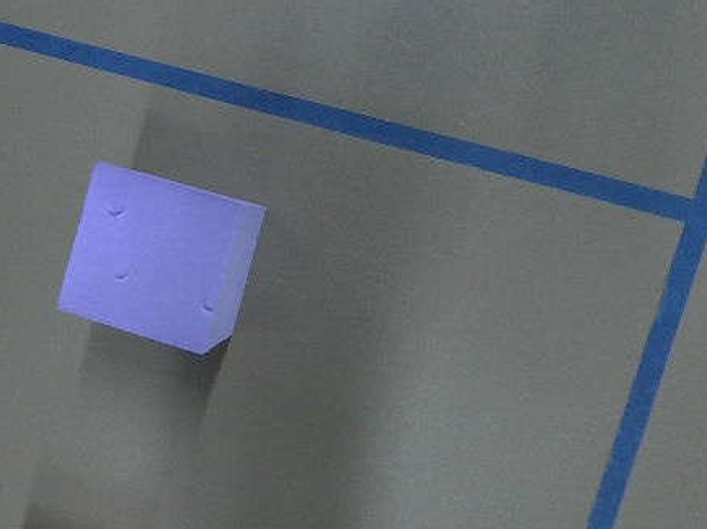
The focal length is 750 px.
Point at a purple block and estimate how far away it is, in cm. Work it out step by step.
Pixel: (164, 250)
Edge pixels: (140, 333), (181, 185)
Apparent size = √((181 - 140)² + (333 - 185)²) = 154 px
Actual size ≈ 5.9 cm
Distance = focal length · actual size / apparent size = 750 · 5.9 / 154 = 28.7 cm
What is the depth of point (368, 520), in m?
0.336
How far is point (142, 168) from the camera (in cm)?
35.2
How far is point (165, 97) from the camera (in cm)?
34.9
